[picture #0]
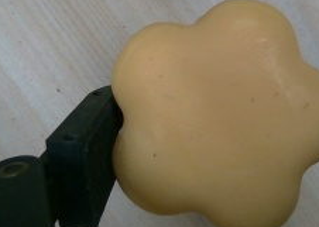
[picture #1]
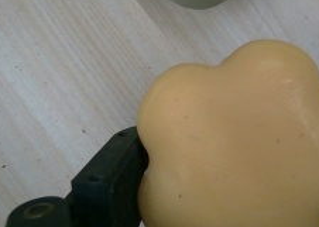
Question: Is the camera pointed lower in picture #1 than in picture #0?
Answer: No.

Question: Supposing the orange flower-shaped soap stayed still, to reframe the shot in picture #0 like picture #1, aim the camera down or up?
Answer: Up.

